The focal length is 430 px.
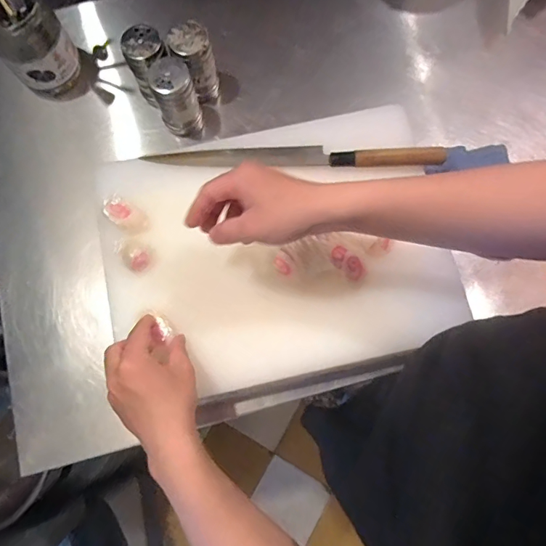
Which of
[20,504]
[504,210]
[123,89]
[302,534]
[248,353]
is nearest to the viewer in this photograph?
[504,210]

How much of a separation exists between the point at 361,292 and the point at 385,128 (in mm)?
211

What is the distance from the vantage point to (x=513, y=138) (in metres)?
0.57

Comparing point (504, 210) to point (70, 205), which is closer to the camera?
point (504, 210)

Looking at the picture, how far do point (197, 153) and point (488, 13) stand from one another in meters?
0.47

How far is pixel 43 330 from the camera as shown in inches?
20.69

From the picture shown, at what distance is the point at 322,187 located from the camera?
367 millimetres

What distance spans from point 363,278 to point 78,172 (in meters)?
0.40

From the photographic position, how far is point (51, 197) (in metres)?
0.56

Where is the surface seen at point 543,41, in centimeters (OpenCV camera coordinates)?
(38.4, -32.9, 60.4)

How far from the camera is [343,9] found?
0.60 meters

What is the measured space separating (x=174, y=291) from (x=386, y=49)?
1.470ft

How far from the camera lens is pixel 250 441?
3.957 ft

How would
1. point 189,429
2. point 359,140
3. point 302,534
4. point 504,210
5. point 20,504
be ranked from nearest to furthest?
1. point 504,210
2. point 189,429
3. point 359,140
4. point 20,504
5. point 302,534

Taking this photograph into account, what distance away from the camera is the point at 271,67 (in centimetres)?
60.7

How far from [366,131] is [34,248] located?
445 mm

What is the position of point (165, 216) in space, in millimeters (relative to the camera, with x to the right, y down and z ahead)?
(-124, -66, 491)

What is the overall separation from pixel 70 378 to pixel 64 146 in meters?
0.31

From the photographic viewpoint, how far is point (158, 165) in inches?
20.15

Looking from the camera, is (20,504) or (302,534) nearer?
(20,504)

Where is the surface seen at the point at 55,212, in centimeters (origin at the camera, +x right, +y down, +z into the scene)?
(-28.4, -7.9, 55.4)

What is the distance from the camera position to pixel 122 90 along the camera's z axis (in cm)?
59.2

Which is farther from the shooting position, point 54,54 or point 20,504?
point 20,504
